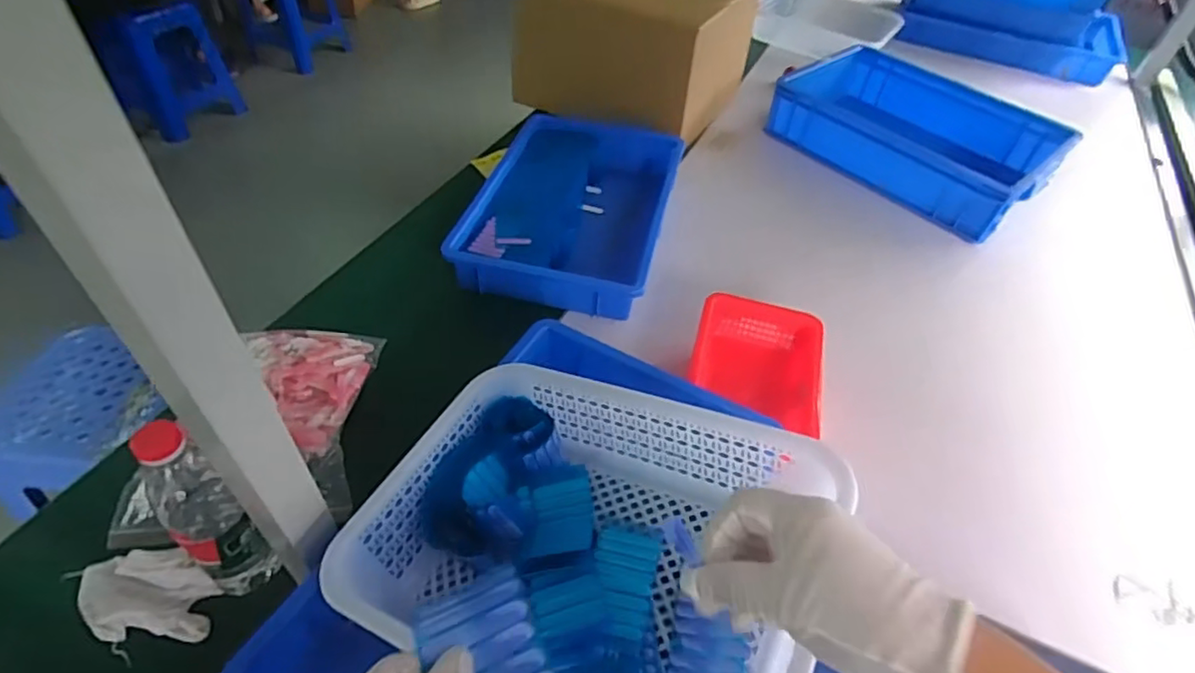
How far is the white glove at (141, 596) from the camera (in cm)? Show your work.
Edge pixels: (77, 596), (222, 594)
Real span ≈ 13.6 cm
Span in the image = √((222 - 77)² + (596 - 594)²) = 145 px
Focal length ≈ 630 px
Distance from the camera = focal length × real span / span in the image = 630 × 13.6 / 145 = 59.1 cm
